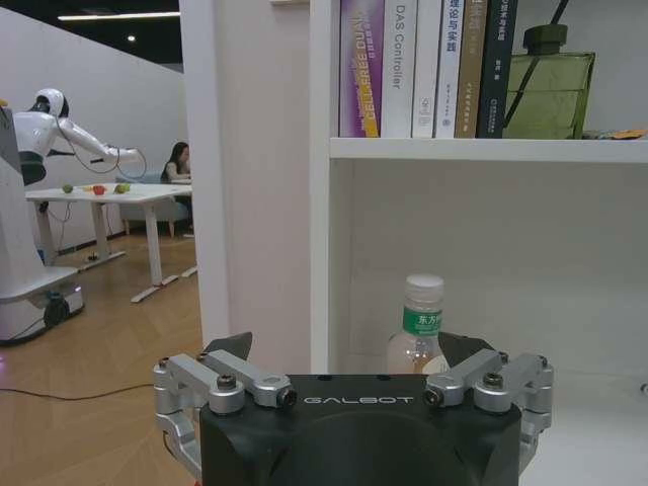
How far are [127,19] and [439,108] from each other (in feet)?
21.694

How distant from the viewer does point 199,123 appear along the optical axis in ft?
2.031

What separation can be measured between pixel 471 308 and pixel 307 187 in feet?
1.041

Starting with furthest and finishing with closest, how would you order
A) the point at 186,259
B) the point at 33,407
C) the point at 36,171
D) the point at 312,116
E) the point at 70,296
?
the point at 186,259, the point at 70,296, the point at 36,171, the point at 33,407, the point at 312,116

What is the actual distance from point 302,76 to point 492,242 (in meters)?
0.373

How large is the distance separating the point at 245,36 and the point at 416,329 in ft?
1.578

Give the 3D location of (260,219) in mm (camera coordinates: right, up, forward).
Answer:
(-104, 48, 651)

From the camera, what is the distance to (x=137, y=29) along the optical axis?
5509mm

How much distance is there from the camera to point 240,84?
0.603m

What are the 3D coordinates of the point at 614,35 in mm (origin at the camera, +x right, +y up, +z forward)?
(368, 271, 503)

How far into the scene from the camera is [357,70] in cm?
39.5

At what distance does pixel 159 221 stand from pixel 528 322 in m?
5.056

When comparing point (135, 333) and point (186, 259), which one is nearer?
point (135, 333)

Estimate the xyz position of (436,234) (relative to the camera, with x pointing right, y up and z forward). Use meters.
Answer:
(0.169, 0.021, 0.600)

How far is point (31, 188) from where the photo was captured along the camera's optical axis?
3552mm

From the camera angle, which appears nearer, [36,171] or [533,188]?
[533,188]

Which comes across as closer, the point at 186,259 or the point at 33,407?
the point at 33,407

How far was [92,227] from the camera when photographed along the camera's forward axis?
172.86 inches

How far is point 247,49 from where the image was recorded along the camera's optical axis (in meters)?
0.588

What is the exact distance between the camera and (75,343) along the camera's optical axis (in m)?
2.252

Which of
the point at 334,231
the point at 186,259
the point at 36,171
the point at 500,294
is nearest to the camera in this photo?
the point at 334,231

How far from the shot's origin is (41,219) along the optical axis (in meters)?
3.100

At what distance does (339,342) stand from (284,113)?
1.137 feet
